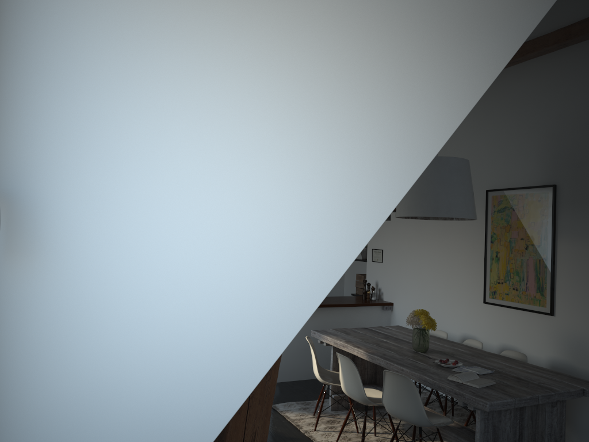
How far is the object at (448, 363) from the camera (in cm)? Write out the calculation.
Endpoints: (434, 361), (462, 365)
Physical size ≈ 21.8 cm
Apparent size = √((462 - 434)² + (365 - 361)²) = 28 px
Focal length ≈ 510 px
Depth = focal length × physical size / apparent size = 510 × 21.8 / 28 = 397.1 cm
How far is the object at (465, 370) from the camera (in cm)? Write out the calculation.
Endpoints: (452, 370), (480, 372)
Physical size ≈ 21.1 cm
Apparent size = √((480 - 452)² + (372 - 370)²) = 28 px
Depth = focal length × physical size / apparent size = 510 × 21.1 / 28 = 384.3 cm
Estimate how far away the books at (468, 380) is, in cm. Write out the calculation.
Endpoints: (447, 377), (495, 383)
Physical size ≈ 33.5 cm
Apparent size = √((495 - 447)² + (383 - 377)²) = 48 px
Depth = focal length × physical size / apparent size = 510 × 33.5 / 48 = 355.9 cm
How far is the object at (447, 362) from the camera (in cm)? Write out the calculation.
Endpoints: (437, 362), (460, 364)
Physical size ≈ 18.4 cm
Apparent size = √((460 - 437)² + (364 - 362)²) = 23 px
Depth = focal length × physical size / apparent size = 510 × 18.4 / 23 = 408.0 cm
